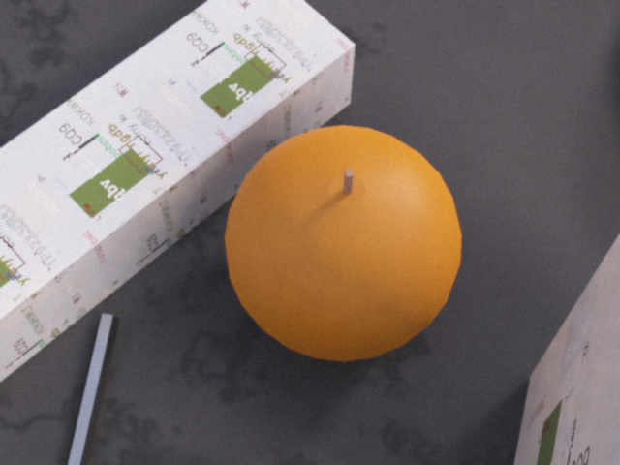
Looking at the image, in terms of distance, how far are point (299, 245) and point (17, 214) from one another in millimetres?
91

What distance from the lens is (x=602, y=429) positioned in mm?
204

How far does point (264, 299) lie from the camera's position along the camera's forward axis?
29.0cm

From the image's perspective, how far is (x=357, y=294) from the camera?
280mm

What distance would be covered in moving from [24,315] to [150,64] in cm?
9.1

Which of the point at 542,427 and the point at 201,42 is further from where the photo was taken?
the point at 201,42

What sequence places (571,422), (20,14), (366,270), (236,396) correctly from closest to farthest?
(571,422) → (366,270) → (236,396) → (20,14)

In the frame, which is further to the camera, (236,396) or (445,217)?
(236,396)

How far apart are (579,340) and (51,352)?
168 mm

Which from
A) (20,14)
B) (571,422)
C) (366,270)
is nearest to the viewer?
(571,422)

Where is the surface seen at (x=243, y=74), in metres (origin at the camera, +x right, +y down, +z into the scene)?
(-0.022, -0.051, 0.335)

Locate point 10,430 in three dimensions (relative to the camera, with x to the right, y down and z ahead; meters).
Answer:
(-0.093, 0.061, 0.319)

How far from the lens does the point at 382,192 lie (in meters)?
0.284

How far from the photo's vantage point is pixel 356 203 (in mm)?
281

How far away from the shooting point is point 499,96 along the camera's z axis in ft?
1.233

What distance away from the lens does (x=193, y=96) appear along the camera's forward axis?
331 mm

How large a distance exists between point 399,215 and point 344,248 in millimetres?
18

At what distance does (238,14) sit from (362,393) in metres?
0.132

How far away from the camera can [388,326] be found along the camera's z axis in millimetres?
289

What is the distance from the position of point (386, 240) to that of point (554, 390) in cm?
6.0

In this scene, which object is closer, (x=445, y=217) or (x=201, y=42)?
(x=445, y=217)

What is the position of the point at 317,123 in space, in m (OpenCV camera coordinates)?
(0.003, -0.038, 0.364)

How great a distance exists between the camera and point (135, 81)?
1.094 ft
